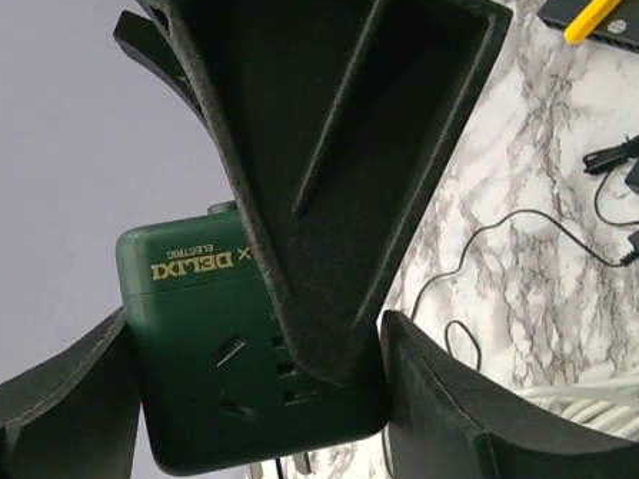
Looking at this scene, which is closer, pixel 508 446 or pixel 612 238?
pixel 508 446

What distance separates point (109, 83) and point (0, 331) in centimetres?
32.9

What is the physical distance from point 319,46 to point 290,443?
8.4 centimetres

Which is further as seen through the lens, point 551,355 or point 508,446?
point 551,355

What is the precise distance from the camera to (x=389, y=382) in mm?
131

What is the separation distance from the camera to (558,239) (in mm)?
522

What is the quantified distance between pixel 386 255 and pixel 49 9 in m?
0.708

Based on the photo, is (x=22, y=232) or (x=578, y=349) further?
(x=22, y=232)

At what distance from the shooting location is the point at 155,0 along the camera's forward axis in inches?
4.36

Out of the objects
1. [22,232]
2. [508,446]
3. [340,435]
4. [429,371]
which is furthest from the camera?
[22,232]

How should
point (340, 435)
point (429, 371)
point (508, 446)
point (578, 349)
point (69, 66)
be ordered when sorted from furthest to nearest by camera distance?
point (69, 66)
point (578, 349)
point (340, 435)
point (429, 371)
point (508, 446)

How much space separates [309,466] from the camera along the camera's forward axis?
24.57 inches

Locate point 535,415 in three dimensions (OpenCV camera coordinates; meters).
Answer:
(0.031, 0.026, 0.082)

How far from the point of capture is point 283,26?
4.48 inches

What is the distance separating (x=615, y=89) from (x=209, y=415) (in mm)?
554

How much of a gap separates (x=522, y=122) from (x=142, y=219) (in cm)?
46.5

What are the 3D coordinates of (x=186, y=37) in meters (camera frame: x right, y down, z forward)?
(-0.026, -0.039, 0.109)

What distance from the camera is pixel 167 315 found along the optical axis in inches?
4.65

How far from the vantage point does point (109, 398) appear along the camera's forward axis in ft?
0.351

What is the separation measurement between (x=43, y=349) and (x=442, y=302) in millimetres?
440

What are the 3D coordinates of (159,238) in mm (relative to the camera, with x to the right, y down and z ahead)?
(-35, 0, 120)

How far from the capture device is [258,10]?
4.45 inches

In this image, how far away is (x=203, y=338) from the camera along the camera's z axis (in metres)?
0.118
